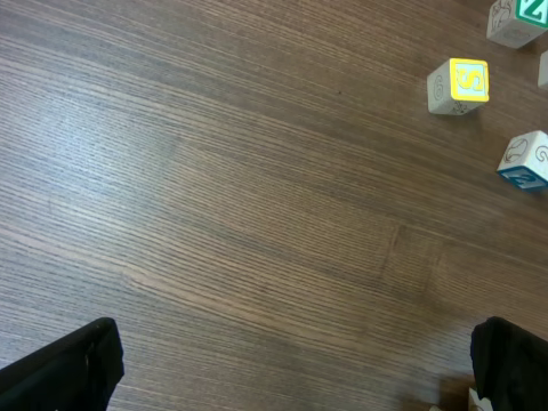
**Operator check: the yellow-faced cube at pixel column 458, row 89 left or right of TCP?**
Right

**Operator check: the blue-faced cube at pixel column 534, row 159 left or right of TCP?**
Right

**Tell me whether the jaws would still fall short of the yellow-faced cube at pixel column 458, row 89 once pushed 10 cm along their axis.**
Yes

**What depth would a depth sensor at the camera report for the blue-faced cube at pixel column 534, row 159? Answer in centimeters.**
~26.0 cm

**up/down in my cam frame to face the yellow-faced cube at pixel column 458, row 89**
Up

